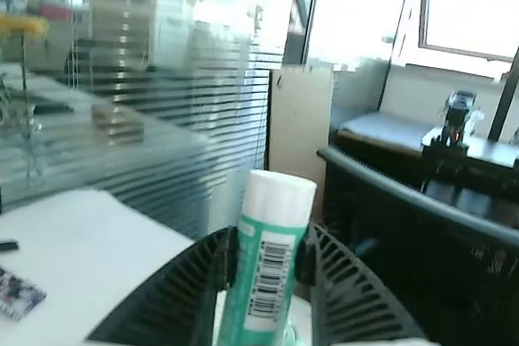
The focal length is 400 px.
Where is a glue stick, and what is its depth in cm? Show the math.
Location: (278, 198)
Edges: (235, 278), (291, 289)
Apparent size = √((291 − 235)² + (289 − 278)²) = 57 px
Actual size ≈ 1.8 cm
Distance from the camera = focal length × actual size / apparent size = 400 × 1.8 / 57 = 12.6 cm
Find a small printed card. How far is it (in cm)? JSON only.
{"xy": [7, 292], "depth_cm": 48.4}
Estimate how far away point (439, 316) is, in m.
0.607
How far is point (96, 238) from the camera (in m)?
0.650
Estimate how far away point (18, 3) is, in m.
0.628
